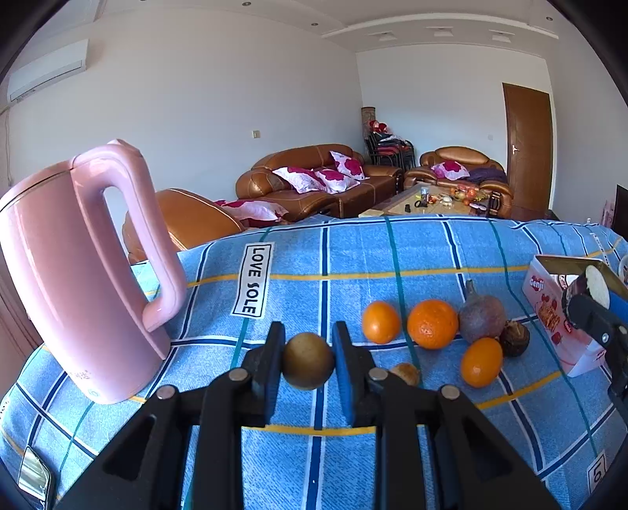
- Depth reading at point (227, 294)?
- Around 0.25 meters.
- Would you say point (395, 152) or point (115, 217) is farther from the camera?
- Point (395, 152).
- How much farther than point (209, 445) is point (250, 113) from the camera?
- Around 2.08 meters.
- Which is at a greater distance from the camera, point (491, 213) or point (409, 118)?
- Point (409, 118).
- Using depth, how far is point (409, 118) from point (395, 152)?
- Around 0.86 meters.
